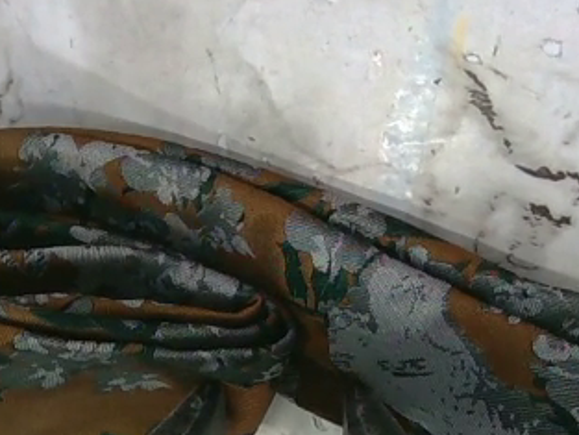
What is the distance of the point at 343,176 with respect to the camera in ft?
0.44

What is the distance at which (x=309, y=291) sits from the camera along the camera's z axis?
0.430 feet

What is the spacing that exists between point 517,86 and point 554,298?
3.4 cm

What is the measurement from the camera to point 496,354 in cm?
11.3

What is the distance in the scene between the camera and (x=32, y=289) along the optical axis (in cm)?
13.7

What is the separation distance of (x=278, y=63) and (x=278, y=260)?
3.5 cm

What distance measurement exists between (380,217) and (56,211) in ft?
0.22

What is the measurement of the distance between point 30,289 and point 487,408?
8.6 centimetres

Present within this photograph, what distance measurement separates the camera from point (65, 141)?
5.73 inches

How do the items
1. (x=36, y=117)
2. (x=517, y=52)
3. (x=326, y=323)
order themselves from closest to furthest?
(x=517, y=52) → (x=326, y=323) → (x=36, y=117)

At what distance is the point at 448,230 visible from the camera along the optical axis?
0.412ft

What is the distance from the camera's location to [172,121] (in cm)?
15.1

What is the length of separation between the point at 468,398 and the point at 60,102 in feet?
0.36

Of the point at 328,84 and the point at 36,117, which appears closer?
the point at 328,84

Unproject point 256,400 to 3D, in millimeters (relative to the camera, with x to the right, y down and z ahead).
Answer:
(-7, 37, 145)

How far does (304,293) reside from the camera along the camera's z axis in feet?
0.43

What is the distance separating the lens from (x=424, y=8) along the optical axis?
116 mm

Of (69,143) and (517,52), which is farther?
(69,143)

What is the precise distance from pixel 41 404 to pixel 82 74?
0.07m

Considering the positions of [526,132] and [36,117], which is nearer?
[526,132]

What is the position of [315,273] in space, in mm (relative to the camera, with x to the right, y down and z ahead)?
(5, 10, 130)

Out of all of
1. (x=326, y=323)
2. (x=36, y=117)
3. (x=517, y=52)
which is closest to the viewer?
(x=517, y=52)

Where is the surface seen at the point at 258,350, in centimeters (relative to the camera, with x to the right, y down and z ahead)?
(-0.6, 2.5, 13.4)
